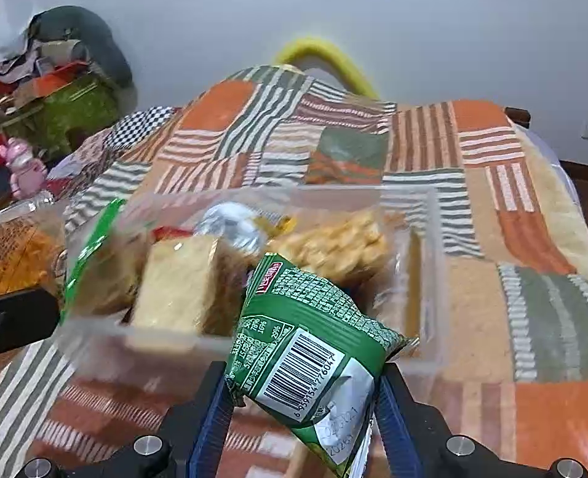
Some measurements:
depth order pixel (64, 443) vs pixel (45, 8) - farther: pixel (45, 8)
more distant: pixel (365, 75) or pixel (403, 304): pixel (365, 75)
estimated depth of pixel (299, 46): 140.6 cm
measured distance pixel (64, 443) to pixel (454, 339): 27.7 cm
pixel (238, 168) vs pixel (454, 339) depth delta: 36.4 cm
